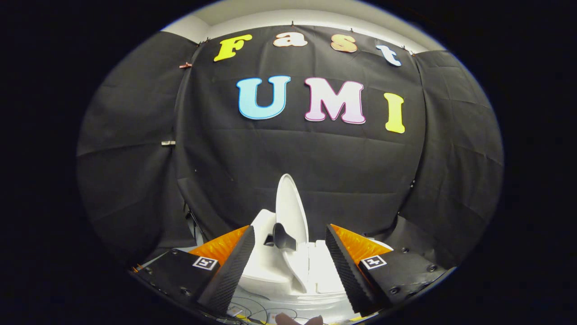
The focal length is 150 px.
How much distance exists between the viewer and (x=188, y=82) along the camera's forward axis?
67.8 centimetres

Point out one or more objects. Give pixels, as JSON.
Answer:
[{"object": "small white toilet", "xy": [289, 271]}, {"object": "toilet lid", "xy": [291, 212]}]

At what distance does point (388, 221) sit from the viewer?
3.256 feet

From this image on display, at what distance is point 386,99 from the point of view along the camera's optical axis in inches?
27.19

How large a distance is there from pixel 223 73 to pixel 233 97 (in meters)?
0.245

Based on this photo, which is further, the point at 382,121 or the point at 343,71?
the point at 382,121

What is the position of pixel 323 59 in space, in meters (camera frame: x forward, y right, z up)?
(0.644, 0.192, 0.741)

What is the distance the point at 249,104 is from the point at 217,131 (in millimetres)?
286

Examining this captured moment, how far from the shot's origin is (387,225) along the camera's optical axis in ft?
3.317

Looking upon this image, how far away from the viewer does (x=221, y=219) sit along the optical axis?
42.99 inches

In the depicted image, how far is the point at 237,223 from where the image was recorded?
1097 millimetres

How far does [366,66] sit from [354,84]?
21.1 cm

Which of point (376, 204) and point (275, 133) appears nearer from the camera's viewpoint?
point (275, 133)

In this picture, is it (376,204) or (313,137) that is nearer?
(313,137)

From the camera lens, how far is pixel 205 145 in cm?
87.8

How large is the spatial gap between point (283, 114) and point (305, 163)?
35.3 centimetres

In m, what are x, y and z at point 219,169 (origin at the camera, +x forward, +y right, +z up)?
(0.926, -0.513, -0.038)

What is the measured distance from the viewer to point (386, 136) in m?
0.773
